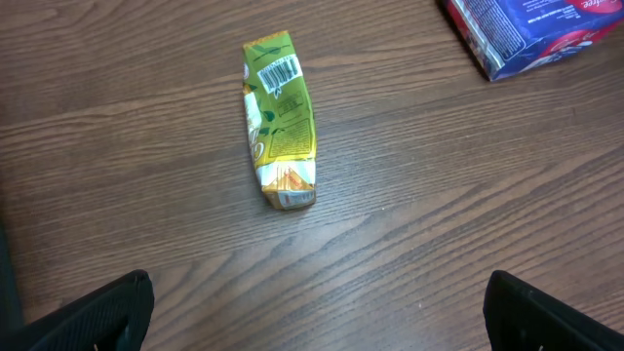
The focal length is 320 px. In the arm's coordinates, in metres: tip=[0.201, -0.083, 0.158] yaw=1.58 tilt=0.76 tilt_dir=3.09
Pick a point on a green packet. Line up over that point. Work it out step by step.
Green packet: pixel (278, 105)
Where the gripper would land: (298, 280)
Error right in the image ≈ -0.020 m
Error up in the image ≈ 0.126 m
Image right, in the arm's axes = (cos(yaw), sin(yaw)) = (cos(1.58), sin(1.58)) = (-0.009, 1.000)
Image up, in the arm's axes = (-sin(yaw), cos(yaw)) = (-1.000, -0.009)
Move = error right * image right + error up * image up = -0.020 * (-0.009, 1.000) + 0.126 * (-1.000, -0.009) = (-0.126, -0.021) m
Goal = tip + move = (0.201, -0.083) + (-0.126, -0.021) = (0.075, -0.104) m
Length of the move = sqrt((-0.126)^2 + (-0.021)^2) = 0.128 m
Lined up to begin with (within 0.02 m)? 0.128 >= 0.02, so no
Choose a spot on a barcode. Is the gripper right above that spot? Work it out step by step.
Barcode: pixel (283, 71)
Where the gripper would land: (298, 280)
Error right in the image ≈ -0.017 m
Error up in the image ≈ 0.151 m
Image right, in the arm's axes = (cos(yaw), sin(yaw)) = (cos(1.58), sin(1.58)) = (-0.009, 1.000)
Image up, in the arm's axes = (-sin(yaw), cos(yaw)) = (-1.000, -0.009)
Move = error right * image right + error up * image up = -0.017 * (-0.009, 1.000) + 0.151 * (-1.000, -0.009) = (-0.151, -0.018) m
Goal = tip + move = (0.201, -0.083) + (-0.151, -0.018) = (0.050, -0.101) m
Length of the move = sqrt((-0.151)^2 + (-0.018)^2) = 0.152 m
Lined up (within 0.02 m)? 0.152 >= 0.02, so no
